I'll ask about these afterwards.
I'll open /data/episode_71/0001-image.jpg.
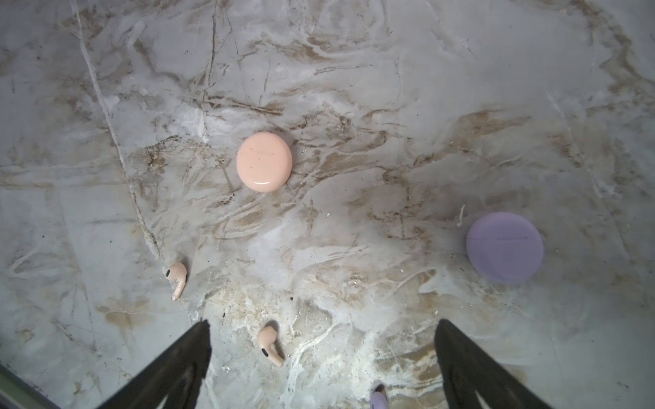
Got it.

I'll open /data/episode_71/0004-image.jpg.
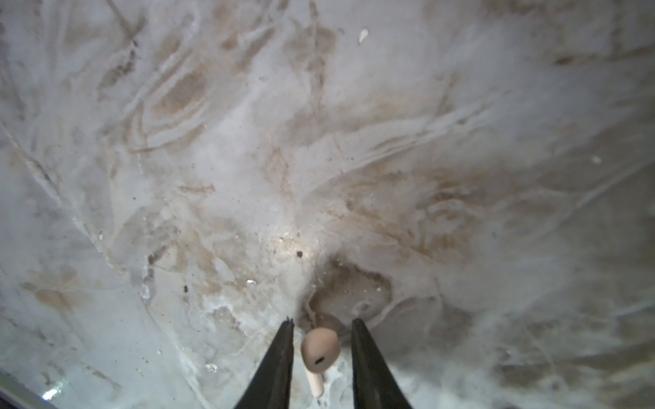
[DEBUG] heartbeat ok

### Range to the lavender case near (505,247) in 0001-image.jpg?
168mm

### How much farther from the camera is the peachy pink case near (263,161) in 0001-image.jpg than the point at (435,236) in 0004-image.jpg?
114mm

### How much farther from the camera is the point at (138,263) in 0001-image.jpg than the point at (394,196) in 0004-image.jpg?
143mm

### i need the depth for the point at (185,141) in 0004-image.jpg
97mm

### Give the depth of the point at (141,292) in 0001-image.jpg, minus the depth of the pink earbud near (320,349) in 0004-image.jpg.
129mm

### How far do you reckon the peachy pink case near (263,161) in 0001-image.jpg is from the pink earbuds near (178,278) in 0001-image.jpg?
128mm

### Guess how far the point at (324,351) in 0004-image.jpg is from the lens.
93mm

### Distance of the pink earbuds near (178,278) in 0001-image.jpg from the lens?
209mm

